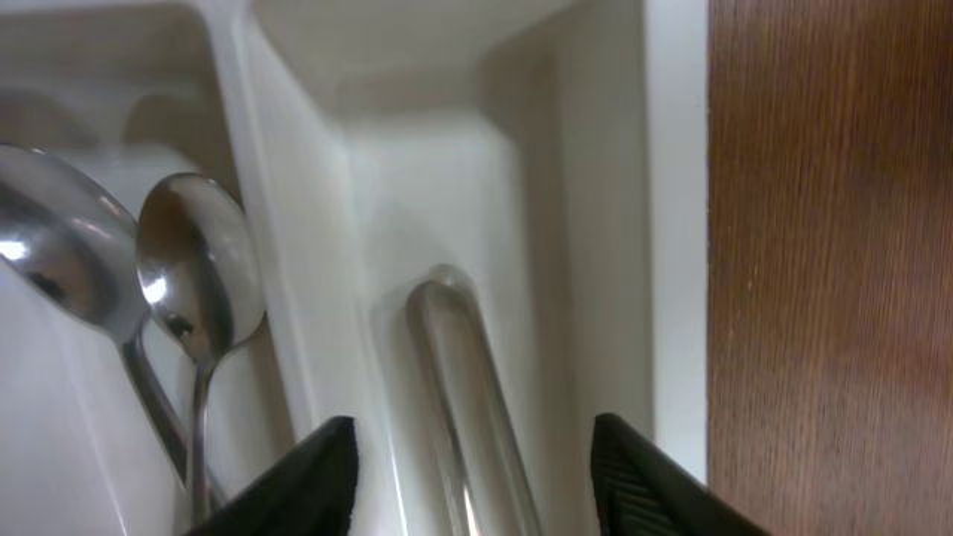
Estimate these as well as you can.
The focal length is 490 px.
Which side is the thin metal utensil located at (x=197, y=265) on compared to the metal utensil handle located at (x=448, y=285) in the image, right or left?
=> Left
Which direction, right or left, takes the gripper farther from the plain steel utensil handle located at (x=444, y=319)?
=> Right
